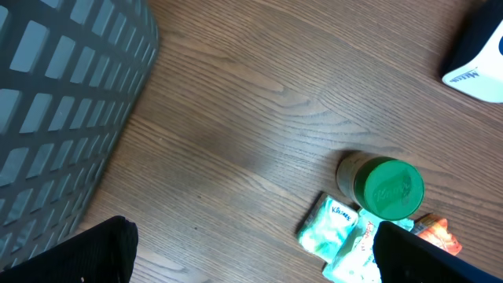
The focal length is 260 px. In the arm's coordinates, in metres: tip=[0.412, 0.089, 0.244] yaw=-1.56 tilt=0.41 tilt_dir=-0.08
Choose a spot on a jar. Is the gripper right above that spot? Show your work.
Jar: at (380, 181)
Where the gripper would land: (243, 158)
Gap right in the picture ≈ 0.141 m
Gap up in the picture ≈ -0.014 m
Picture right, in the arm's axes = (cos(yaw), sin(yaw)) = (cos(-1.56), sin(-1.56)) = (0.011, -1.000)
Picture up, in the arm's axes = (-sin(yaw), cos(yaw)) = (1.000, 0.011)
Move = gap right * picture right + gap up * picture up = 0.141 * (0.011, -1.000) + (-0.014) * (1.000, 0.011) = (-0.012, -0.141) m
New position = tip + move = (0.412, 0.089) + (-0.012, -0.141) = (0.400, -0.052) m
Length of the move = sqrt((-0.012)^2 + (-0.141)^2) = 0.142 m
Lined up (within 0.02 m)? 0.142 >= 0.02, so no
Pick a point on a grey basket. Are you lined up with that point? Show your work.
Grey basket: at (79, 44)
Where the gripper would land: (243, 158)
Gap right in the picture ≈ -0.108 m
Gap up in the picture ≈ 0.091 m
Picture right, in the arm's axes = (cos(yaw), sin(yaw)) = (cos(-1.56), sin(-1.56)) = (0.011, -1.000)
Picture up, in the arm's axes = (-sin(yaw), cos(yaw)) = (1.000, 0.011)
Move = gap right * picture right + gap up * picture up = -0.108 * (0.011, -1.000) + 0.091 * (1.000, 0.011) = (0.090, 0.109) m
New position = tip + move = (0.412, 0.089) + (0.090, 0.109) = (0.502, 0.198) m
Length of the move = sqrt(0.090^2 + 0.109^2) = 0.141 m
Lined up (within 0.02 m)? 0.141 >= 0.02, so no
